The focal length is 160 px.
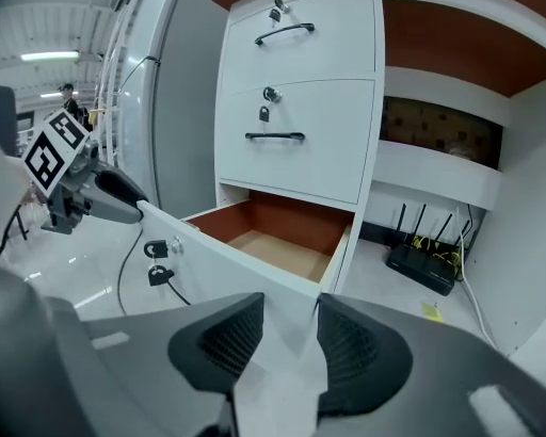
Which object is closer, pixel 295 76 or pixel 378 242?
pixel 295 76

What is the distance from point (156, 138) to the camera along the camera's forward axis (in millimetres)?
483

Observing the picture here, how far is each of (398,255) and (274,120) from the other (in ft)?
1.919

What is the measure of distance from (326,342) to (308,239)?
296 millimetres

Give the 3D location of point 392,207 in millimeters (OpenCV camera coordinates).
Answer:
(495, -45, 558)

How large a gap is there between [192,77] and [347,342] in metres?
0.845

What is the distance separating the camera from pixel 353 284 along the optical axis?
0.425 meters

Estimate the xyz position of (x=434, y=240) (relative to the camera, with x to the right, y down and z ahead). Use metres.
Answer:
(0.665, 0.097, 0.474)

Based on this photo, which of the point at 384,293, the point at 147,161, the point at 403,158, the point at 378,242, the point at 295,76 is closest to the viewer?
the point at 295,76

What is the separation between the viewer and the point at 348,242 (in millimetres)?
231

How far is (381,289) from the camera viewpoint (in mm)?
392

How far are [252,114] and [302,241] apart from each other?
11.74 inches

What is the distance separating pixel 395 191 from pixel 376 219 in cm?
14.2

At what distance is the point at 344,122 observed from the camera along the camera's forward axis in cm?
18.3

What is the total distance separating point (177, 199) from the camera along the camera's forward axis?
633mm

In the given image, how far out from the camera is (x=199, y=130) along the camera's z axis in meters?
0.613

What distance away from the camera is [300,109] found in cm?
21.1

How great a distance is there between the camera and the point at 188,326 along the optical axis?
5.9 cm

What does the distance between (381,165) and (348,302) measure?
0.573 meters

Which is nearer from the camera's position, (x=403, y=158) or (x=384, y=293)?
(x=384, y=293)

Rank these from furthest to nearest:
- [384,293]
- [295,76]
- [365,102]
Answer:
[384,293] → [295,76] → [365,102]

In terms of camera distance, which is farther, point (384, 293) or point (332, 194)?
point (384, 293)

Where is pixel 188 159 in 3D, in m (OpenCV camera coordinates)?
(-0.357, -0.243, 0.616)
